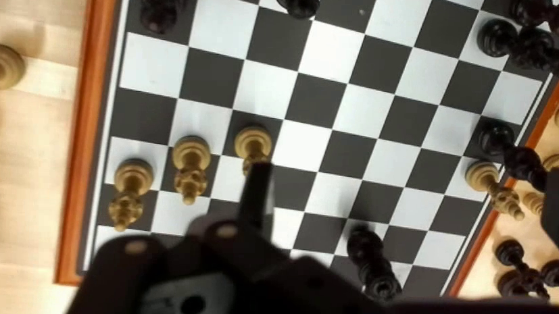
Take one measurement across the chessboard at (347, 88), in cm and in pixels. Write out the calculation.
Actual size: about 36.9 cm
Edge pixels: (80, 78), (558, 96)
Size in the image = sqrt((558 - 80)^2 + (96 - 78)^2) = 478 px
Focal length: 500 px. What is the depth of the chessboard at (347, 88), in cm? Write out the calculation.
Depth = focal length * actual size / size in the image = 500 * 36.9 / 478 = 38.6 cm
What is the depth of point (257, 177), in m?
0.148
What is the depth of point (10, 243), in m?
0.404
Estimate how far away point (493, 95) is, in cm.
39.9
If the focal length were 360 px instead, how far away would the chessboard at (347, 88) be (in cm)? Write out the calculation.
Depth = focal length * actual size / size in the image = 360 * 36.9 / 478 = 27.8 cm
